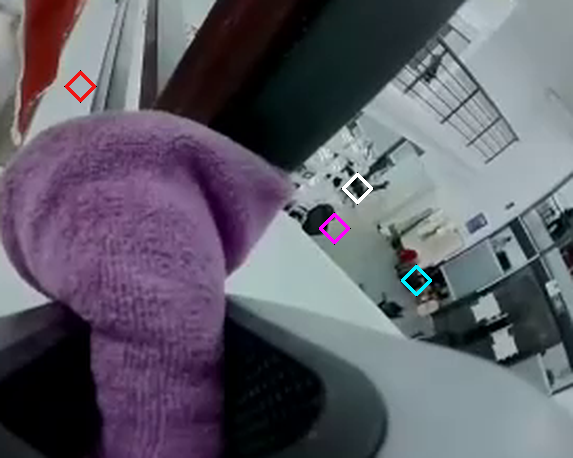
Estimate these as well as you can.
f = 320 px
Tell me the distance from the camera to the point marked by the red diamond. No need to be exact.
0.7 m
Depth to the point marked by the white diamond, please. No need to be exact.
8.0 m
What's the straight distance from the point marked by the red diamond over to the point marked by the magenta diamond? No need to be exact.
5.8 m
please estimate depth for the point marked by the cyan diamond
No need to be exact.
7.2 m
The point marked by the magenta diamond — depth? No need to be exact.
6.3 m
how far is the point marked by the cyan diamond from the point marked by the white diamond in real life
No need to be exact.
2.4 m
